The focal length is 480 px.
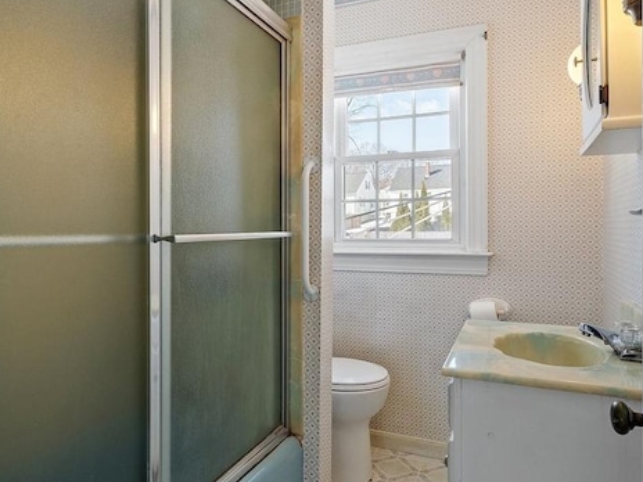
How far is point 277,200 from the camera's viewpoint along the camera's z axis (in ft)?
5.85

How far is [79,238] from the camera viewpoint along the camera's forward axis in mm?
973

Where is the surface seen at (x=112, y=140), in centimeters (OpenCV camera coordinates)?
(-47, -22, 104)

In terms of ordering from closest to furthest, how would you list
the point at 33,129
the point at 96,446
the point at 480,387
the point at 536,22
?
the point at 33,129, the point at 96,446, the point at 480,387, the point at 536,22

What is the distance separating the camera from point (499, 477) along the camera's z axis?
1330 mm

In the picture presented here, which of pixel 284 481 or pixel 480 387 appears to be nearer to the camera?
pixel 480 387

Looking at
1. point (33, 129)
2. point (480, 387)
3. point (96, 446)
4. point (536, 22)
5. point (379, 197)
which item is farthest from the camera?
point (379, 197)

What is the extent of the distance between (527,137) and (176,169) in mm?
1769

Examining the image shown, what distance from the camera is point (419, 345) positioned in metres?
2.52

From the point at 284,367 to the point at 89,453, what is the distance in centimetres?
89

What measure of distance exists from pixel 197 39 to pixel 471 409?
1.29 meters

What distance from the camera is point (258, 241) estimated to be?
5.41 ft

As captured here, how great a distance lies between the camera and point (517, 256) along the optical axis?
2.35 metres

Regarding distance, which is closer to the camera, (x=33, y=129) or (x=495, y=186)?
(x=33, y=129)

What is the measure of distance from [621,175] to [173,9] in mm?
1707

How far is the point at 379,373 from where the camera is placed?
7.39 ft

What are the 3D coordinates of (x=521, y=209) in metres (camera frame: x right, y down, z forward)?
(0.97, -0.15, 2.34)

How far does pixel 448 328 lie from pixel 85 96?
2.02 metres

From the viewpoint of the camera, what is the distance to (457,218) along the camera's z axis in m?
2.53

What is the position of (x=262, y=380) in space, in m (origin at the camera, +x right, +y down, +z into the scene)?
(-0.21, 0.49, 1.69)

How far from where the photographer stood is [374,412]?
219 cm

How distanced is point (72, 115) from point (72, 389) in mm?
558
